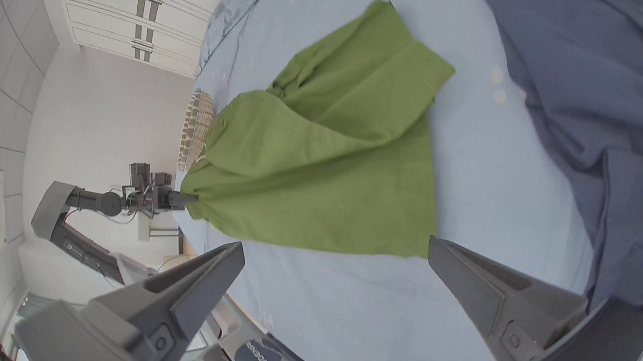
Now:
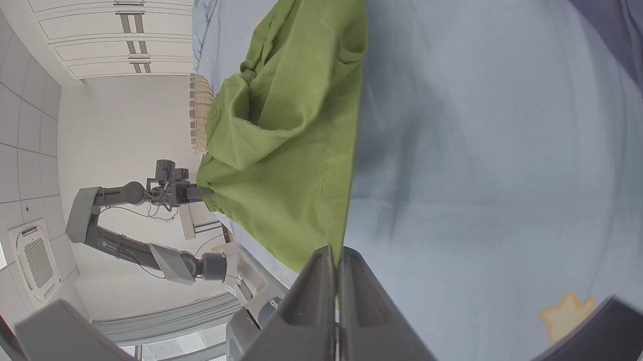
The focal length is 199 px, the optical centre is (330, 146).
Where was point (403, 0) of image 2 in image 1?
[453, 137]
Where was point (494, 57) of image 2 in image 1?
[508, 210]
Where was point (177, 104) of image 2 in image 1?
[166, 101]
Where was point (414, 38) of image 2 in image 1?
[454, 174]
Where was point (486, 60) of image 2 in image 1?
[503, 210]
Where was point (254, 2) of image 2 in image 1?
[288, 49]
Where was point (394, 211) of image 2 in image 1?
[405, 298]
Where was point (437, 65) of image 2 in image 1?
[467, 203]
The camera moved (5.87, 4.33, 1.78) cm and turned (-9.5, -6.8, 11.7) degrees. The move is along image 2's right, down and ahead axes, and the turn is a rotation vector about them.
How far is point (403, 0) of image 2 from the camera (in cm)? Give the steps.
Match in image 1: (453, 137)
Lens distortion: too large to triangulate
Depth by eye ~ 10.5 cm
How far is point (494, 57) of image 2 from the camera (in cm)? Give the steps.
Match in image 1: (508, 210)
Lens distortion: too large to triangulate
Depth by eye ~ 7.4 cm
